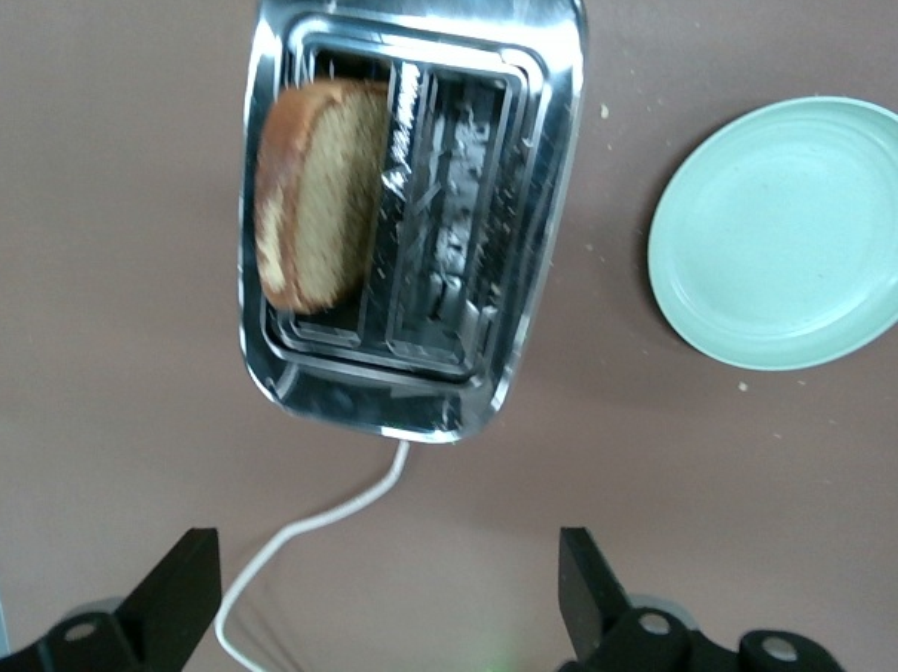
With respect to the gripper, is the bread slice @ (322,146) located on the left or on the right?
Left, as far as I can tell.
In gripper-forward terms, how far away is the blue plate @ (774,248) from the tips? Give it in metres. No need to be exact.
Around 0.27 m forward.
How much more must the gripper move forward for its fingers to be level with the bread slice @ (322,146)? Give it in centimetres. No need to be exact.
The bread slice @ (322,146): 9 cm.
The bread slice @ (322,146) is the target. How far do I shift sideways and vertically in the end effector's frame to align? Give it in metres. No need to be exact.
Move the gripper 0.03 m left and 0.13 m up.
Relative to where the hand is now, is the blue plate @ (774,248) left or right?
Pretty sure it's right.
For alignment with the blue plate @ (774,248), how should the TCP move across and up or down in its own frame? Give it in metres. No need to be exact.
The in-plane displacement from the gripper axis to the blue plate @ (774,248) amounts to 0.27 m right and 0.09 m up.
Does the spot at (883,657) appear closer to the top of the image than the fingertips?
No.
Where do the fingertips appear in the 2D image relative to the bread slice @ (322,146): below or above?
The fingertips appear below the bread slice @ (322,146) in the 2D image.
